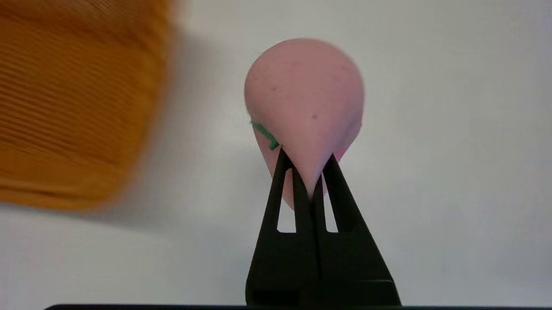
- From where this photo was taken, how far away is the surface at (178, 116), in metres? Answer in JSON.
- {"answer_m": 0.275}
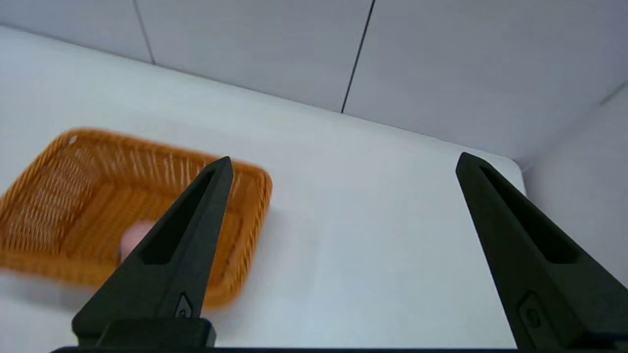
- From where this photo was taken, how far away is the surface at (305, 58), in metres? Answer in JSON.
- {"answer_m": 0.562}
